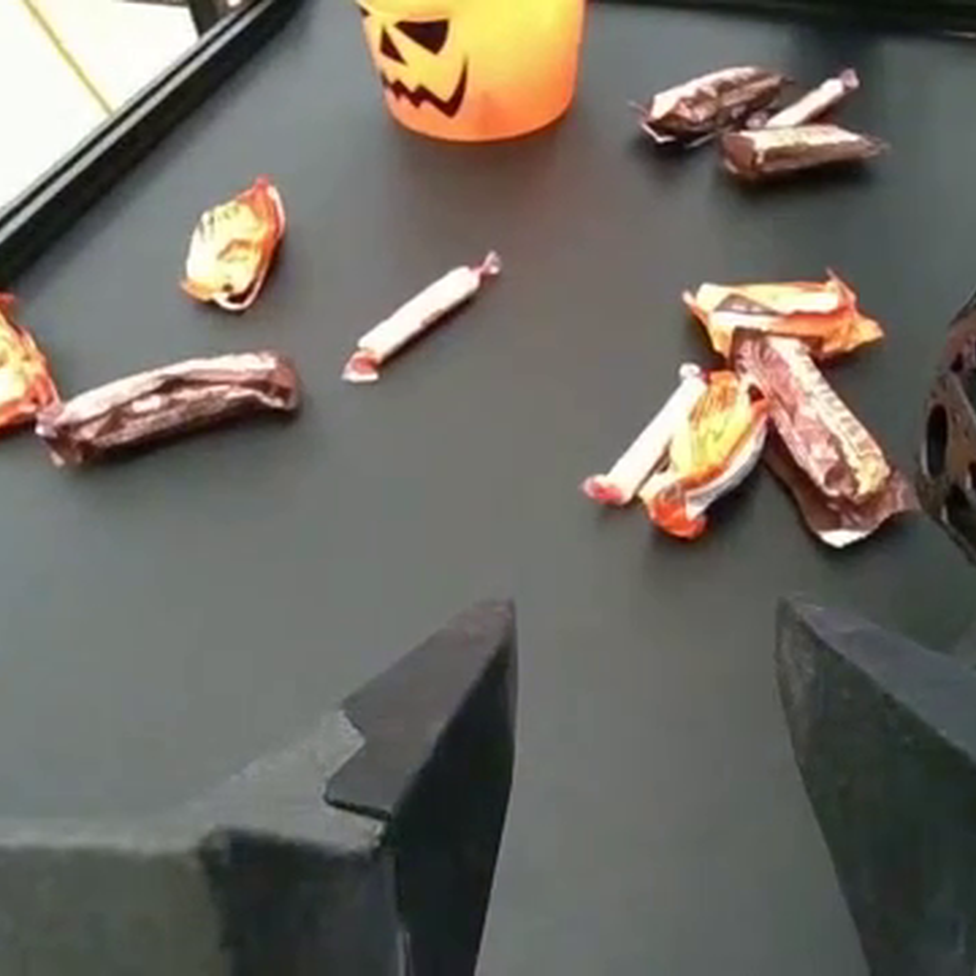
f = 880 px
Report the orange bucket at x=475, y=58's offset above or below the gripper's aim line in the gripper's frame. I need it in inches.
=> For the arm to point straight at the orange bucket at x=475, y=58, its up/down shift in the gripper's own frame is 4 in up.
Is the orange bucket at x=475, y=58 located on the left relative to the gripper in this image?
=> Yes
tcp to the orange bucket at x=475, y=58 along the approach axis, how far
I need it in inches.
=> 16 in.
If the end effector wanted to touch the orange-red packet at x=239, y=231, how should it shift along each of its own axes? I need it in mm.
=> You'd move 162 mm to the left, 32 mm up and 330 mm forward.
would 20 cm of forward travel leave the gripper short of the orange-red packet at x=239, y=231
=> Yes
